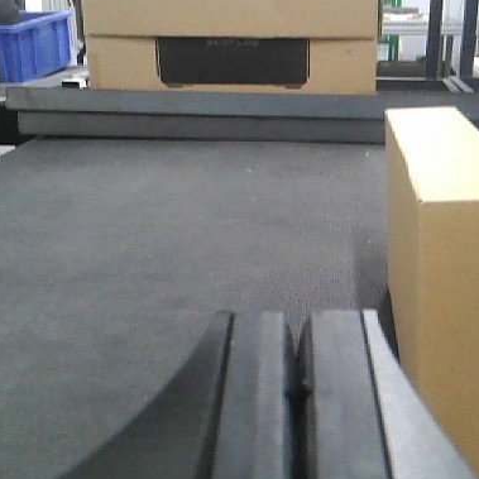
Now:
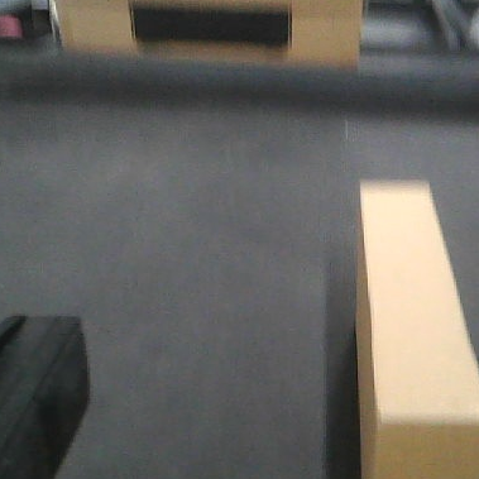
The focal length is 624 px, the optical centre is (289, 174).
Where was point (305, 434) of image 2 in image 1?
hidden
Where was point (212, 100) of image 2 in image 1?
[233, 135]
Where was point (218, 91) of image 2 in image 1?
[238, 126]
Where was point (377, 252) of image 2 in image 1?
[407, 141]
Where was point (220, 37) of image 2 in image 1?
[241, 74]
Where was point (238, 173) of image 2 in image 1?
[260, 182]
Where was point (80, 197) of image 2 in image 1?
[101, 200]
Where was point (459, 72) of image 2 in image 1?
[477, 98]
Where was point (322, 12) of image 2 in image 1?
[339, 46]
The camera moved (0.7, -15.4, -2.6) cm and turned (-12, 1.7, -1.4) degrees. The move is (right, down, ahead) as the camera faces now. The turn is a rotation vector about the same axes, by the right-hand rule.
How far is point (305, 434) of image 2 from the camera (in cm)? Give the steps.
In image 1: hidden, so can't triangulate
Depth by eye ≈ 46.5 cm
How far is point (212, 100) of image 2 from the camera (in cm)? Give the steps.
In image 1: (233, 135)
Lens distortion: small
With the camera's turn undone = (233, 135) rotated by (12, -1.7, 1.4) degrees = (214, -2)
Parallax in y = -2 - 100 = -102 px
Pixels from centre = -2 - 174 = -176 px
Depth = (focal length × move down - pixels from centre × move ahead) / parallax = (624 × (-15.4) - (-176) × (-2.6)) / (-102) = (-9609.6 - 457.6) / (-102) = -10067.2 / (-102) = 98.7 cm
